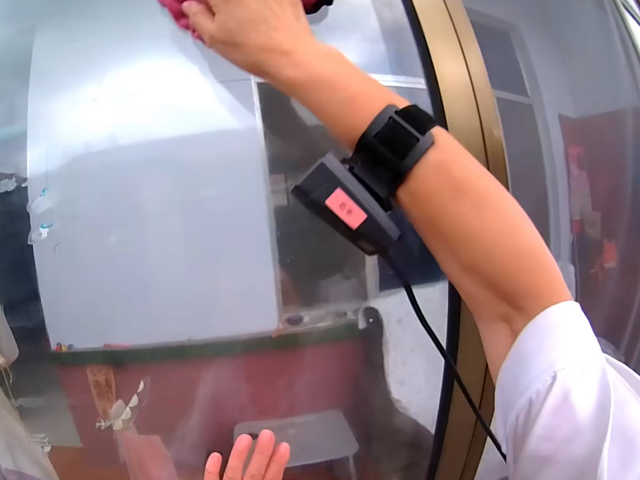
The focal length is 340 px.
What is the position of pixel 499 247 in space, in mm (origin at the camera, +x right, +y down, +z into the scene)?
(104, 3, 174)

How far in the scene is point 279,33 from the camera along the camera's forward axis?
199 mm

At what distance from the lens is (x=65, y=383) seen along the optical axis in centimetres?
152.8

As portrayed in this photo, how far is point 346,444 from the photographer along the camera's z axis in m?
1.34

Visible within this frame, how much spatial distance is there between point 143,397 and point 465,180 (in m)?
0.30

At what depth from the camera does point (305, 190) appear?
0.20 metres

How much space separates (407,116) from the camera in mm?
188

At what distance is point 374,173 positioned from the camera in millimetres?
206

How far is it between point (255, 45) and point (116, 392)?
178.3 centimetres

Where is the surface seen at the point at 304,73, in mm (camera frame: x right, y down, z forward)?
(-5, -104, 194)

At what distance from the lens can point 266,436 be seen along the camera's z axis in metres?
0.26

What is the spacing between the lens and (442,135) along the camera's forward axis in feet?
0.63

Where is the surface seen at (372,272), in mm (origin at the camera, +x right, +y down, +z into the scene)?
(278, 165, 1762)

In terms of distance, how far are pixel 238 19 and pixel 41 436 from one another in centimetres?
42.6

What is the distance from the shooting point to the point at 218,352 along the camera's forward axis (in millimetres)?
1333
